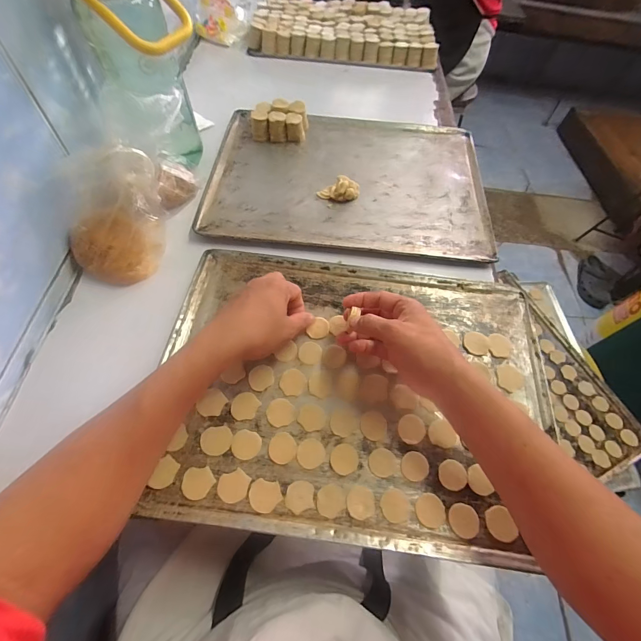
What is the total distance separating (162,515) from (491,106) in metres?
2.703

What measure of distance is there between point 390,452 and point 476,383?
12.9 centimetres

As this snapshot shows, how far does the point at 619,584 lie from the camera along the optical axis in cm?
23.4

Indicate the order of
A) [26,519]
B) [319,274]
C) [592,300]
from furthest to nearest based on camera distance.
[592,300] → [319,274] → [26,519]

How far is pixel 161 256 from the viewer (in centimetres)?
48.4

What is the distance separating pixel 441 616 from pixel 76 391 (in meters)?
0.559

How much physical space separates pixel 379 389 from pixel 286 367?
0.116 m

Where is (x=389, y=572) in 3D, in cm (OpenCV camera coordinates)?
(10.6, 38.5, 51.3)

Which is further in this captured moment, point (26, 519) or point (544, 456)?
point (544, 456)

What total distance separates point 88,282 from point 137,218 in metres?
0.110

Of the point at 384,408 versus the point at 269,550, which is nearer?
the point at 384,408

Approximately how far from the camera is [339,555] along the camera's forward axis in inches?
21.46

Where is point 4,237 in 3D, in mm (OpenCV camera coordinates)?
(-341, -89, 362)

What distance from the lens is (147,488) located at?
0.333 metres

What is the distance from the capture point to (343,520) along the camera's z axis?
331 mm

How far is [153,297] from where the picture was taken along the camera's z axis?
0.477 metres

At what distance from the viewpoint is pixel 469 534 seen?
33.2cm

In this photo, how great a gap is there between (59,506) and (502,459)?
34.1 centimetres

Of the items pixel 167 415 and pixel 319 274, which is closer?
pixel 167 415

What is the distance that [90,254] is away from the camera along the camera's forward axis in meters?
0.451

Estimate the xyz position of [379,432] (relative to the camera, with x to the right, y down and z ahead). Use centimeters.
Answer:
(6.7, 12.7, 37.9)

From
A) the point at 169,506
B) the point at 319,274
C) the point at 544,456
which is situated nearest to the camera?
the point at 544,456

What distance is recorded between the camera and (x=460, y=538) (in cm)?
33.0
